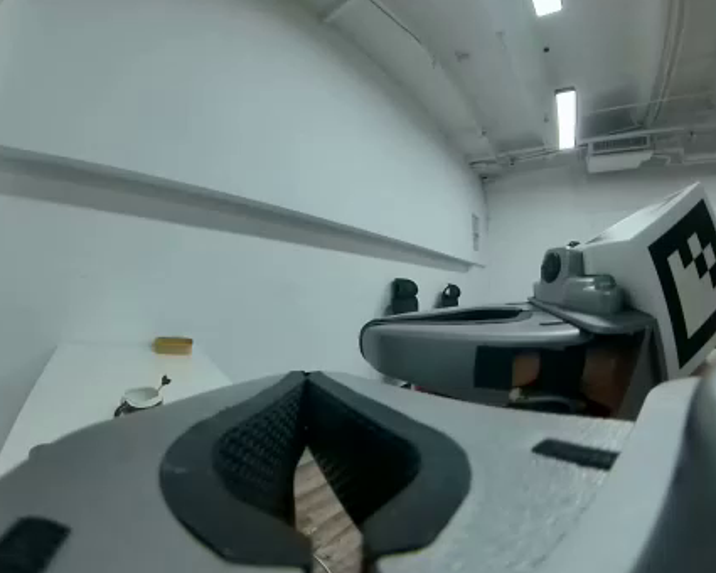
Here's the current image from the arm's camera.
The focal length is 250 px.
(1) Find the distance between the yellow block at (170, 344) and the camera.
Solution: around 0.91 metres
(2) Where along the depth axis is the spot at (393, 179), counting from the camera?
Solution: around 2.10 metres
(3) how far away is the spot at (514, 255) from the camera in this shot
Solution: around 4.25 metres
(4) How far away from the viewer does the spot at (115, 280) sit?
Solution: around 0.78 metres
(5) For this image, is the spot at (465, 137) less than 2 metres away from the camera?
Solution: nope
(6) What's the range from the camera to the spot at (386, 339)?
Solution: around 0.13 metres
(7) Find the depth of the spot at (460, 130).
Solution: around 3.09 metres
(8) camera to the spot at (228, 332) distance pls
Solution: around 1.22 metres
